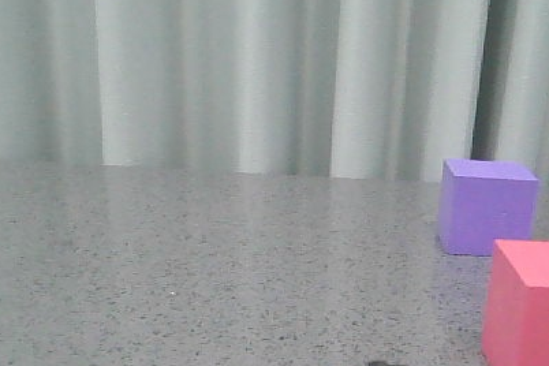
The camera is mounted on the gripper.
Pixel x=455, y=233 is 0.6 inches above the table.
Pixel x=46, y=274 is 0.0 inches above the table.
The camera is 6.5 inches above the table.
